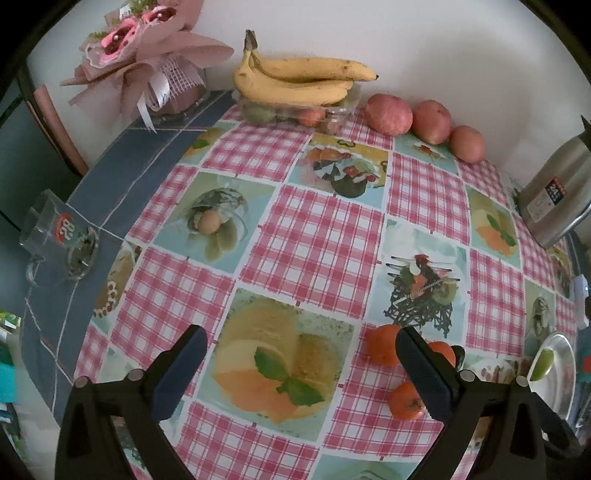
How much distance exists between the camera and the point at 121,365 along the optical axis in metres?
0.17

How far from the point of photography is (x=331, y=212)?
0.798 ft

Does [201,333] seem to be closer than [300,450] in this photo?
Yes

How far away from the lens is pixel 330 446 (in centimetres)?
14.9

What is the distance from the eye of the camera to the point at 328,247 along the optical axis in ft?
0.74

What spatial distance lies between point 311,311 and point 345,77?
333 mm

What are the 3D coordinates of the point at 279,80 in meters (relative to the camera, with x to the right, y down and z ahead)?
(-0.031, -0.275, 0.267)

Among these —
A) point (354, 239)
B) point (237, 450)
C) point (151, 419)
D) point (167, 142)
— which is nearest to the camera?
point (151, 419)

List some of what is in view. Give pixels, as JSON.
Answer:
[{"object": "glass mug", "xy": [61, 235]}, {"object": "pink flower bouquet", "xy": [140, 55]}]

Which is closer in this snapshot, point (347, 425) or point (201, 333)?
point (201, 333)

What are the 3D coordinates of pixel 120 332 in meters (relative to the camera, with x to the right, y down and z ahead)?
(-0.197, 0.080, 0.183)

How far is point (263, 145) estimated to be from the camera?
0.940 ft

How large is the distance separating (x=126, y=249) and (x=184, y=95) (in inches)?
12.38

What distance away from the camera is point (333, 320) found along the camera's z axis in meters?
0.20

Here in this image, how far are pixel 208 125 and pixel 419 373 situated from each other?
426mm

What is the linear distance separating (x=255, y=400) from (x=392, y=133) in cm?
39.2

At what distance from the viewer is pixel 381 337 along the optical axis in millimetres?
165

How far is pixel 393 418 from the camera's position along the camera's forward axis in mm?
158
